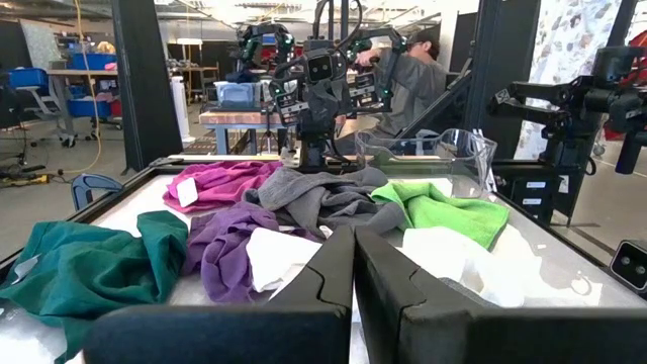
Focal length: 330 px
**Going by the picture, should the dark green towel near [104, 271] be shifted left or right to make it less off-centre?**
right

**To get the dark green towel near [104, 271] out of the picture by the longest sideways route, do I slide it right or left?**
right

